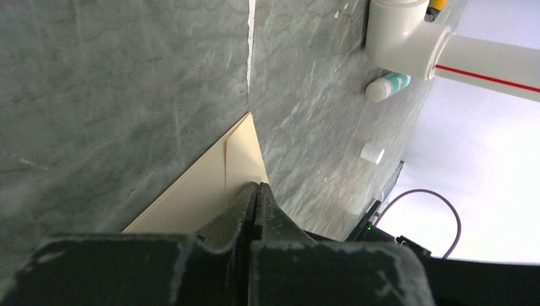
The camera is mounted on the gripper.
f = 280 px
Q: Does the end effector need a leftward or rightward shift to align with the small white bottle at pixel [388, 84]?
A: right
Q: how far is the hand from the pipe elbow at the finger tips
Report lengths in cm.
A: 12.8
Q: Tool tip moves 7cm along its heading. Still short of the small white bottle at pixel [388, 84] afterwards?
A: Yes.
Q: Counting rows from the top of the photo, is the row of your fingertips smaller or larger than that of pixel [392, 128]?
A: Larger.
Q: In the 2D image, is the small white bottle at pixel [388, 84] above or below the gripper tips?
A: Above.
